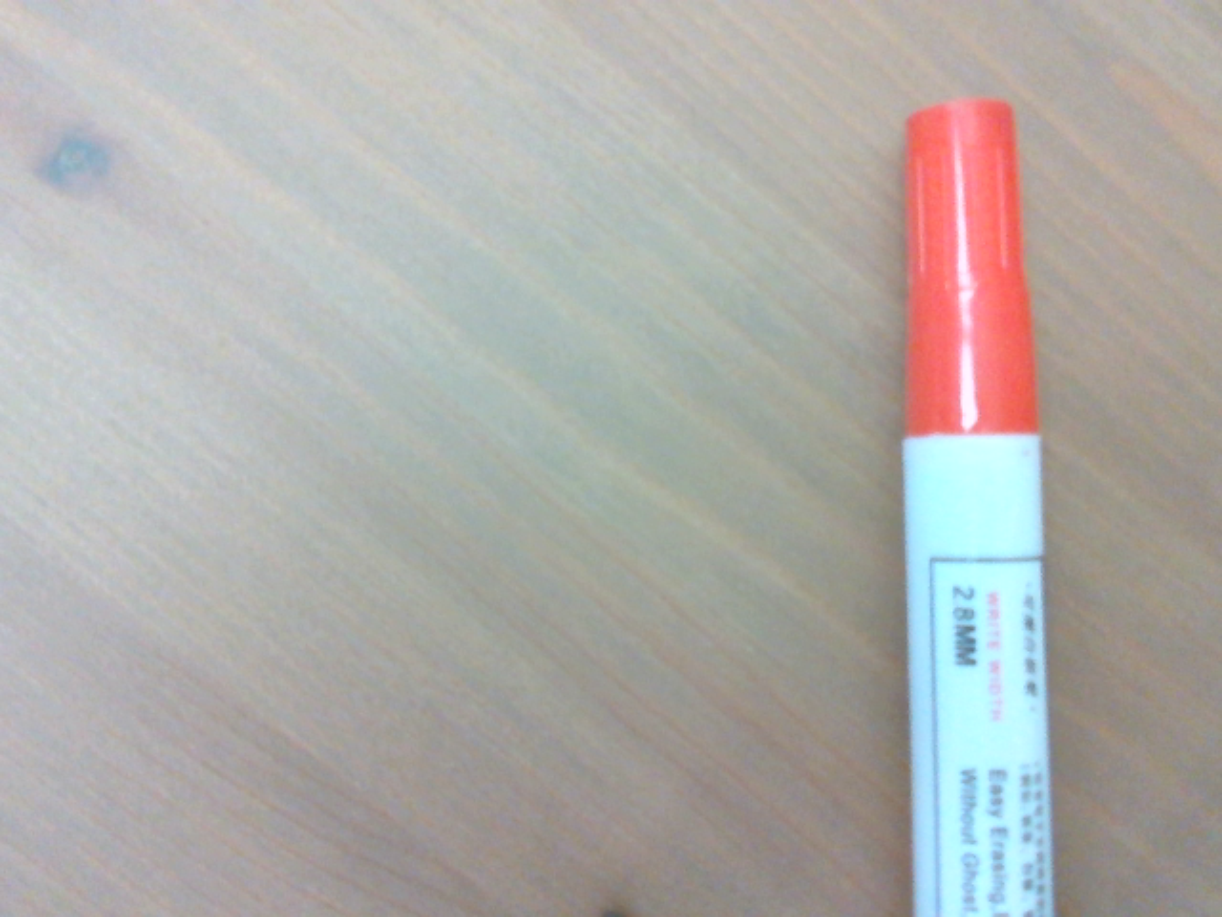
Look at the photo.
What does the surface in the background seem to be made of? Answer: Wood.
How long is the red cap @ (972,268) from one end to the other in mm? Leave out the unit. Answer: 41
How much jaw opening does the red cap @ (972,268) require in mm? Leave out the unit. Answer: 14
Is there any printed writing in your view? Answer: Yes, there is.
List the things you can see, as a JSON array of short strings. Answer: ["marker pen", "wooden surface"]
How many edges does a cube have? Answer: A cube has 12 edges.
